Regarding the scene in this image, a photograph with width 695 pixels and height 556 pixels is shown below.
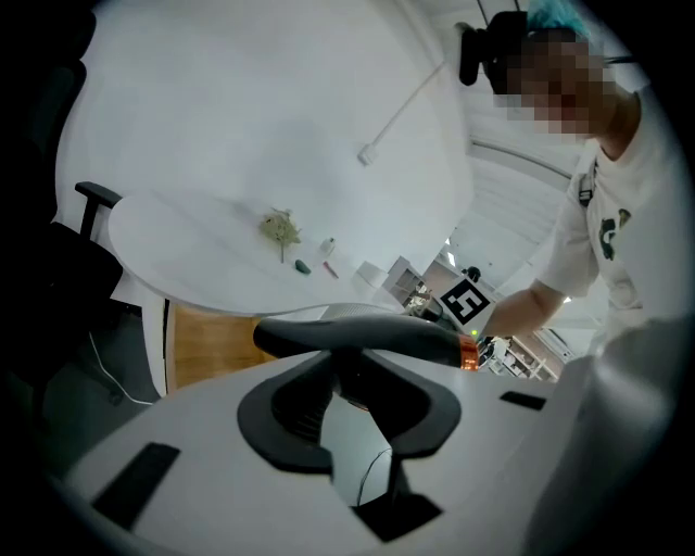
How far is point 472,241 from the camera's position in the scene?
3574mm

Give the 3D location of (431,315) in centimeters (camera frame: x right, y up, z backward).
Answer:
(12.5, -6.1, -22.3)

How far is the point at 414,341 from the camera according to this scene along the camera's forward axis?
11.0 centimetres

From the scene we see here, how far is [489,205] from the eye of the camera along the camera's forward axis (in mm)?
2034

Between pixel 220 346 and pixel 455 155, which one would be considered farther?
pixel 455 155

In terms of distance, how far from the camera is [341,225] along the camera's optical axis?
97.7 centimetres

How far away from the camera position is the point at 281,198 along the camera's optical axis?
0.68 m

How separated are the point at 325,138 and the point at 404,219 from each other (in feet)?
3.06

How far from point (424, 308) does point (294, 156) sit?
763 mm

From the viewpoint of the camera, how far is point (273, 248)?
46.4 cm

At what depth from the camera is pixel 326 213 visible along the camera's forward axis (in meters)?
0.87

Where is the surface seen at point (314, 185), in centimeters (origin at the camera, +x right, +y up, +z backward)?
(-16.0, 44.0, -73.6)

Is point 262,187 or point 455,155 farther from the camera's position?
point 455,155

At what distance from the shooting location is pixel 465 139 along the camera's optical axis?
1198 mm

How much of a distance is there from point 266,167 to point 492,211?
3.19 meters

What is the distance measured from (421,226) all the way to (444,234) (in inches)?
30.41

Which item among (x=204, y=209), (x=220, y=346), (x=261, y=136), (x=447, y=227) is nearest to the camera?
(x=220, y=346)
